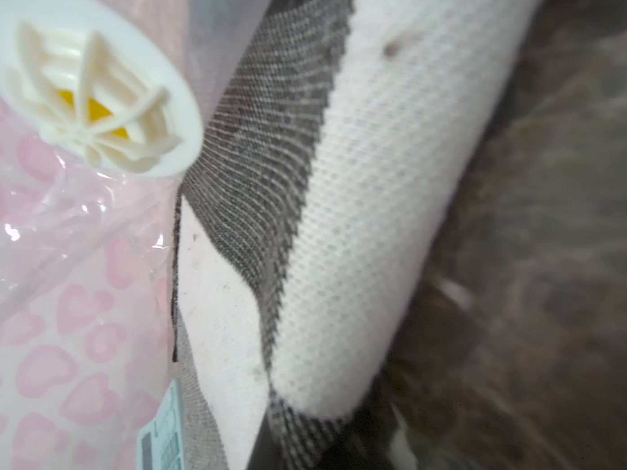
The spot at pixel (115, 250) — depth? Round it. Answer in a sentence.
From the look of it, the spot at pixel (115, 250) is 48 cm from the camera.
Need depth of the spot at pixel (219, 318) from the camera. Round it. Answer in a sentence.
The spot at pixel (219, 318) appears at a camera distance of 12 cm.
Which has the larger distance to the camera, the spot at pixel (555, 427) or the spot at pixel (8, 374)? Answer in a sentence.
Measured from the camera, the farther of the spot at pixel (555, 427) and the spot at pixel (8, 374) is the spot at pixel (8, 374).
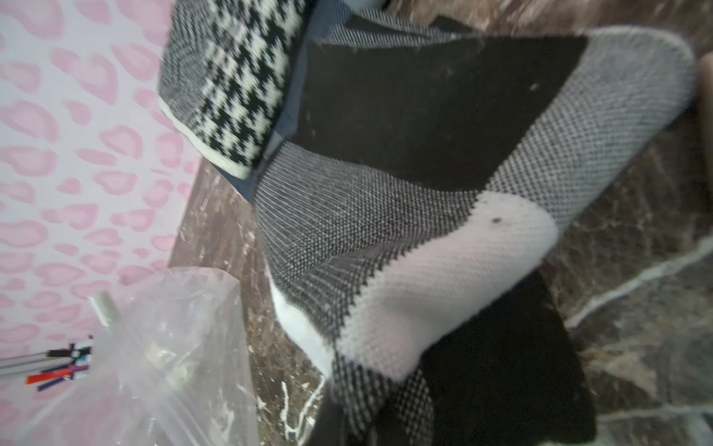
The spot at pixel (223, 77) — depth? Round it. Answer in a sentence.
From the look of it, the spot at pixel (223, 77) is 22 cm from the camera.
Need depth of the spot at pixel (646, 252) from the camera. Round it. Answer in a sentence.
The spot at pixel (646, 252) appears at a camera distance of 10 cm.
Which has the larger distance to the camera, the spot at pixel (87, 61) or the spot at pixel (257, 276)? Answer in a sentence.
Measured from the camera, the farther of the spot at pixel (87, 61) and the spot at pixel (257, 276) is the spot at pixel (87, 61).
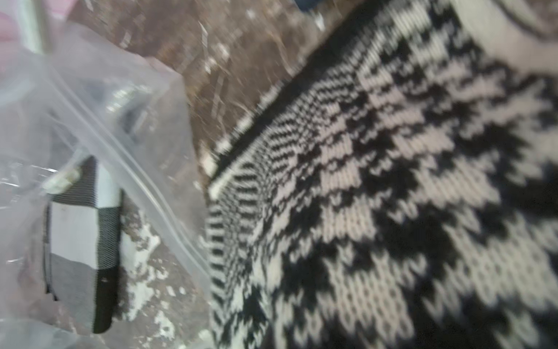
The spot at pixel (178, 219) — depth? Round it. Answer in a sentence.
From the look of it, the spot at pixel (178, 219) is 29 cm from the camera.
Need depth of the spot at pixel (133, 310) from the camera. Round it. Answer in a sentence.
The spot at pixel (133, 310) appears at a camera distance of 33 cm.
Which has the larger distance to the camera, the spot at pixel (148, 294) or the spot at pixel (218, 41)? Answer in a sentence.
Measured from the camera, the farther of the spot at pixel (148, 294) and the spot at pixel (218, 41) is the spot at pixel (148, 294).
